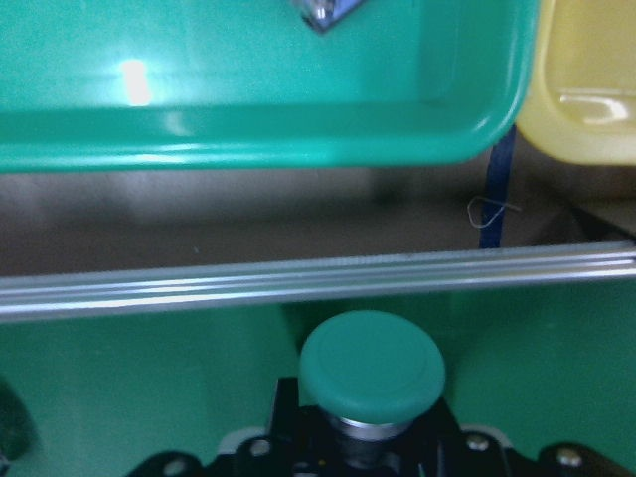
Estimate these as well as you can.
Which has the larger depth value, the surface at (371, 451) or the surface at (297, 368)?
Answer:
surface at (297, 368)
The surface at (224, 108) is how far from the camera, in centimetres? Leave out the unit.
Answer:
19.0
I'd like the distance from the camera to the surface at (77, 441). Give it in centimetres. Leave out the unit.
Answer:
17.7
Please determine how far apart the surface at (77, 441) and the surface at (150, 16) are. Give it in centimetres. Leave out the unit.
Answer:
16.8
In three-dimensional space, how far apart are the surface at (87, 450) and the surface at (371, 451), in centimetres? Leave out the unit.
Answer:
11.9
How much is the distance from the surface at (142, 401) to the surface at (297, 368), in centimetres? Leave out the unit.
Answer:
6.0
